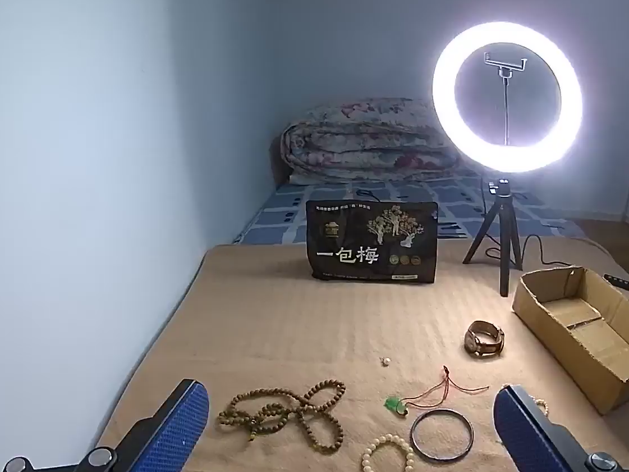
the black snack bag located at 353,240 is the destination; in depth from the camera, the green charm goes farther
The vertical direction in the picture that takes the black snack bag located at 353,240 to the green charm is down.
